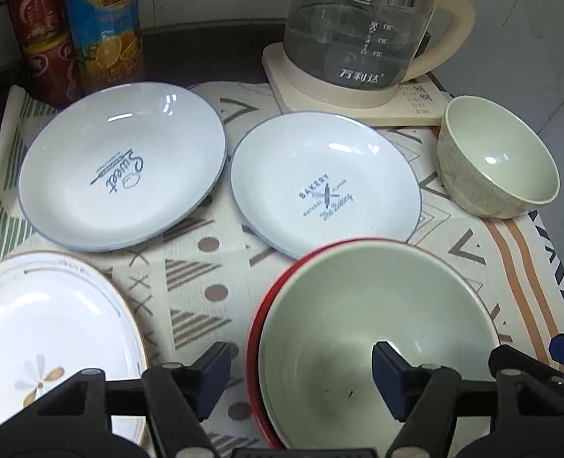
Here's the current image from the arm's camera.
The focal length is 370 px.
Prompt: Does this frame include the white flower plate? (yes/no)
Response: yes

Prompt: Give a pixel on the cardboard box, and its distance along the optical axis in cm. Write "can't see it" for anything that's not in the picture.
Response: can't see it

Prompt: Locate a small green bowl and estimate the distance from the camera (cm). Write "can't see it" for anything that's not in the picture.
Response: [499, 163], 38.4 centimeters

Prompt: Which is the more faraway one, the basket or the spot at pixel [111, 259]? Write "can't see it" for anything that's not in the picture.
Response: can't see it

